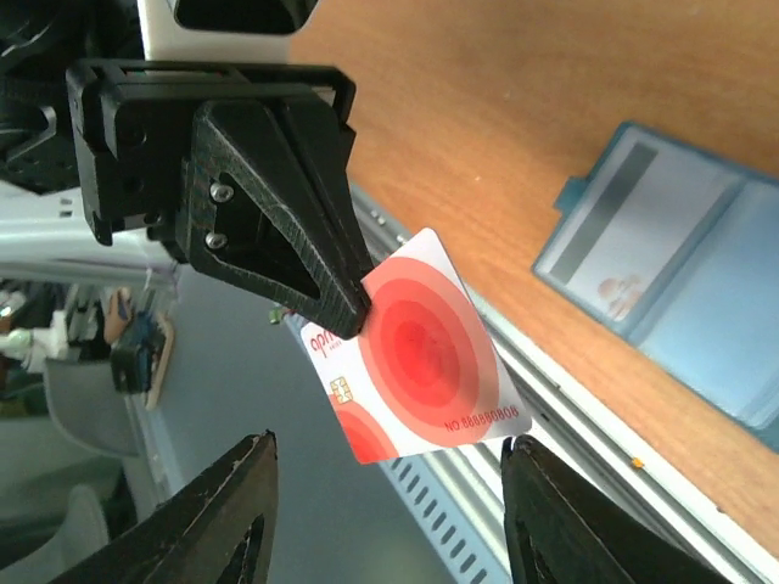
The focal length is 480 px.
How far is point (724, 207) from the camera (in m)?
0.226
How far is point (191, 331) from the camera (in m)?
0.687
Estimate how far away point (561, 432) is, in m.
0.293
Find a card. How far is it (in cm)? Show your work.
Pixel: (420, 383)
Opposite edges: (363, 280), (448, 447)
Size in pixels = √((448 − 363)² + (447 − 280)²) = 187 px
True size ≈ 5.3 cm
Distance from the camera = focal length × true size / size in pixels = 480 × 5.3 / 187 = 13.6 cm
